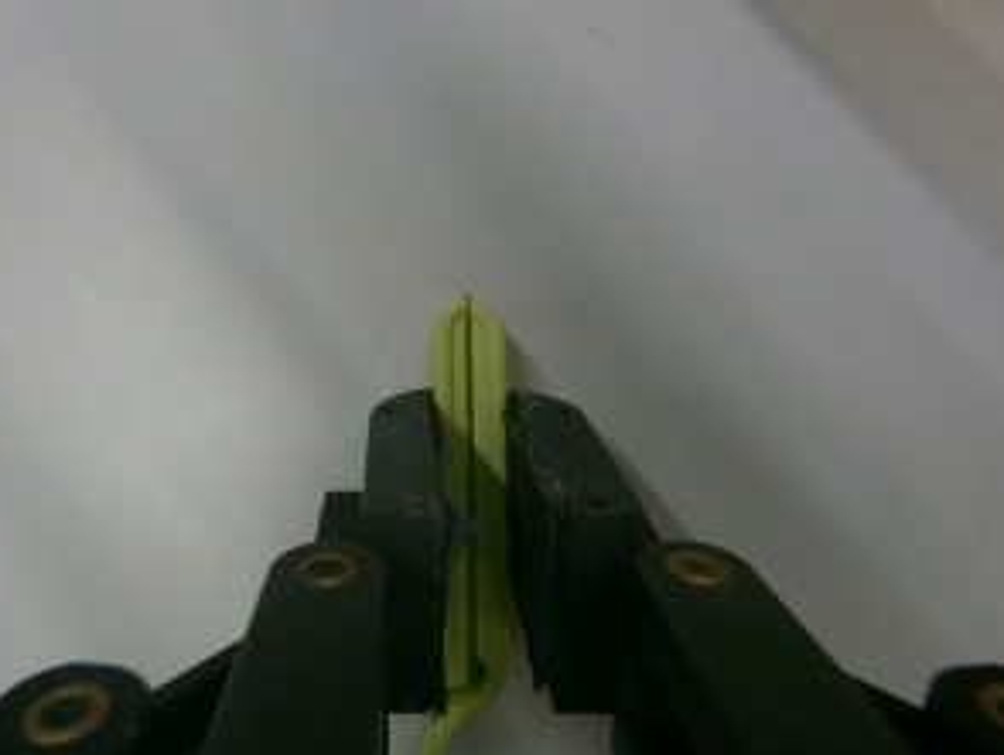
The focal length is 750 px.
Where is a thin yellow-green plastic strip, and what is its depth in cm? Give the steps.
Pixel: (466, 363)
Opposite edges: (468, 723), (480, 310)
Span in pixels = sqrt((480 - 468)^2 + (723 - 310)^2) = 413 px
True span ≈ 4.8 cm
Distance from the camera = focal length * true span / span in pixels = 750 * 4.8 / 413 = 8.7 cm
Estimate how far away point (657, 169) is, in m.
0.13
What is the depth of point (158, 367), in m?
0.12
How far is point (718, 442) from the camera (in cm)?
11.6
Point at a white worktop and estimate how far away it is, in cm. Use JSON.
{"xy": [32, 257], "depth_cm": 12.3}
